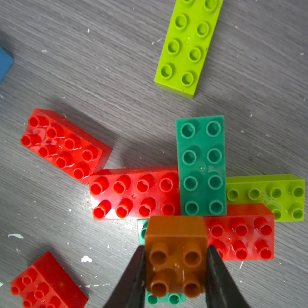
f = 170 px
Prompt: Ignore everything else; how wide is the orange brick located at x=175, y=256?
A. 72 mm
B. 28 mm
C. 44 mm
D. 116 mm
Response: B

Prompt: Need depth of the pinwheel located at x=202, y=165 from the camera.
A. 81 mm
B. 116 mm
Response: B

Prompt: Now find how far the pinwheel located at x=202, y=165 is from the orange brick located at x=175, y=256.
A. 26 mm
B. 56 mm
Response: B

